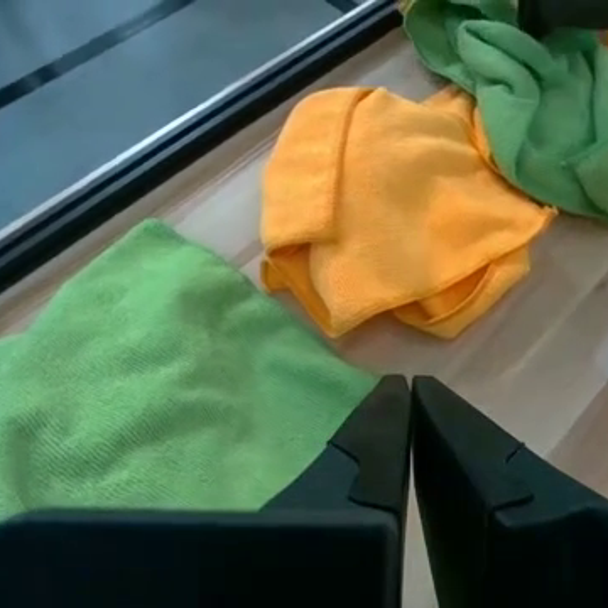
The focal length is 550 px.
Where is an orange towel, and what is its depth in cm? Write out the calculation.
Location: (399, 227)
Opposite edges: (262, 210), (553, 215)
Size in the image = sqrt((553 - 262)^2 + (215 - 210)^2) = 291 px
Physical size ≈ 19.1 cm
Depth = focal length * physical size / size in the image = 550 * 19.1 / 291 = 36.1 cm
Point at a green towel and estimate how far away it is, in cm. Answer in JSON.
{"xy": [568, 102], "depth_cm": 39.0}
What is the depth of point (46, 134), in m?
1.562
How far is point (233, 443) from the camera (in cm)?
29.0
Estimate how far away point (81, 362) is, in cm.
28.3
